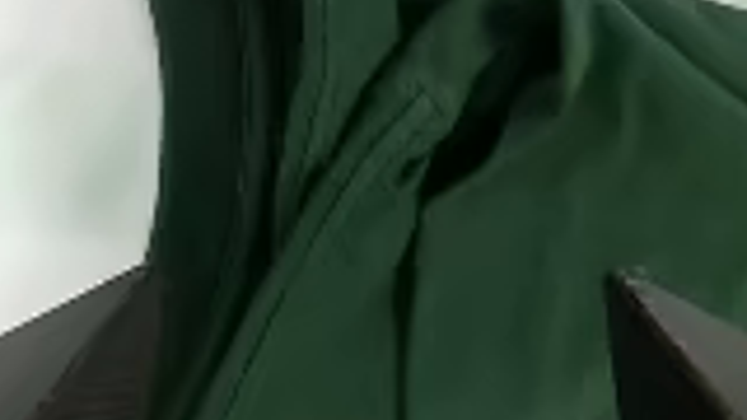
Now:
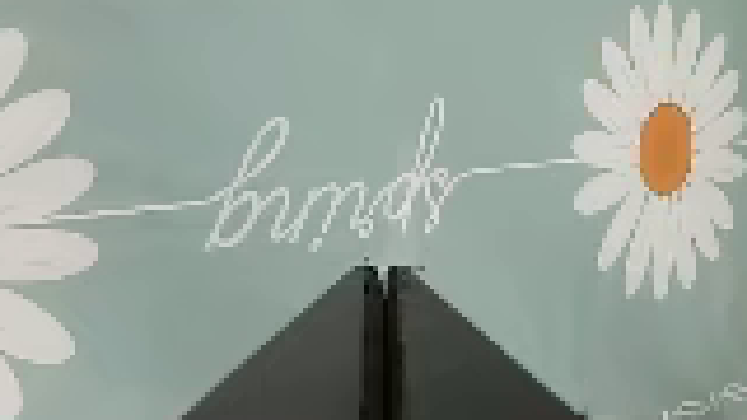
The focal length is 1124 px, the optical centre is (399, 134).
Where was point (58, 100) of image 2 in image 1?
out of view
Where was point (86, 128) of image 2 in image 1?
out of view
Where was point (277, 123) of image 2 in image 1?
out of view
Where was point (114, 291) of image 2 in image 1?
out of view
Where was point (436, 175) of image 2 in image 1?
out of view
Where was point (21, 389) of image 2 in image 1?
out of view
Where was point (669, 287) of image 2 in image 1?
out of view
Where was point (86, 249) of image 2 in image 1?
out of view
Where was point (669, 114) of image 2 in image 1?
out of view
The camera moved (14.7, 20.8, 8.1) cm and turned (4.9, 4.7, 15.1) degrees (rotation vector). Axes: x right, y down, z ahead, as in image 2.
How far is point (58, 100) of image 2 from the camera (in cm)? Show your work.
In image 1: out of view, so can't triangulate
Estimated depth ≈ 28.5 cm
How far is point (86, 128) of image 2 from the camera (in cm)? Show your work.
In image 1: out of view, so can't triangulate
Estimated depth ≈ 29.0 cm
